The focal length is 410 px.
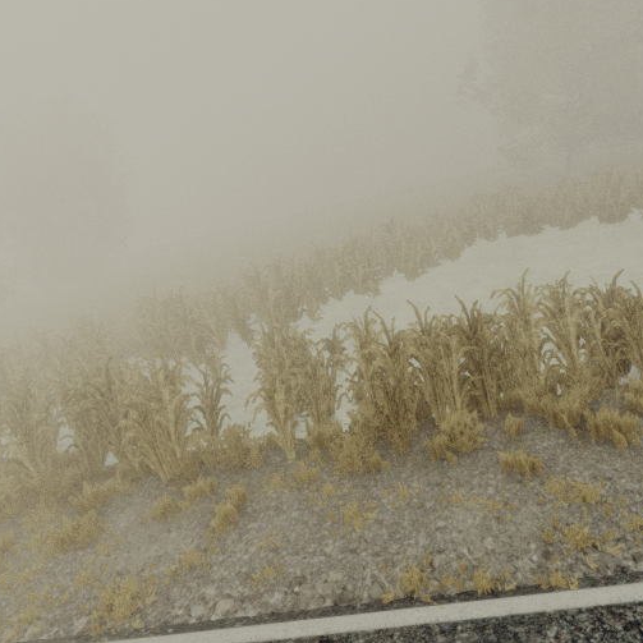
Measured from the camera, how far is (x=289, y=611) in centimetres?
442

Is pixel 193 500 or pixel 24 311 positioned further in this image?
pixel 24 311

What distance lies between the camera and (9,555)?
6.39m

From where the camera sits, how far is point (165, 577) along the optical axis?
203 inches

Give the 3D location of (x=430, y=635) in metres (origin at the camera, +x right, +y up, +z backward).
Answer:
(0.96, -2.74, -3.73)

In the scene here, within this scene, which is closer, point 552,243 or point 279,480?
point 279,480

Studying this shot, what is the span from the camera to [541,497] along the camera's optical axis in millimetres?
4888

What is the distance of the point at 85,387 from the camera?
7.32 meters

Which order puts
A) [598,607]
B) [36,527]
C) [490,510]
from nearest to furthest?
1. [598,607]
2. [490,510]
3. [36,527]

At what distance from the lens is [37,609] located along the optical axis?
5.20m

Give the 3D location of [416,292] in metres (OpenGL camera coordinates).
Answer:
(3.64, 1.16, -15.54)

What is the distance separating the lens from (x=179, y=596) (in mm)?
4995

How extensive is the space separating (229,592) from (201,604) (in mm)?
311

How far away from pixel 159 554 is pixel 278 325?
6158 millimetres

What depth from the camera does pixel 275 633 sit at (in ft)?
13.6

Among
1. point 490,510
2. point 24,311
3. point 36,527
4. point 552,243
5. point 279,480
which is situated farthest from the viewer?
point 24,311

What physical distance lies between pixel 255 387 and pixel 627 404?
7.98 meters

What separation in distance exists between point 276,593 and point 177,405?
13.1 feet

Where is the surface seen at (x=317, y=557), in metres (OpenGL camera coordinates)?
(-0.04, -2.76, -4.98)

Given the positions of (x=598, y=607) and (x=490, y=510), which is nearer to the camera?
(x=598, y=607)

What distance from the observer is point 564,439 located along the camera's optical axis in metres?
5.69
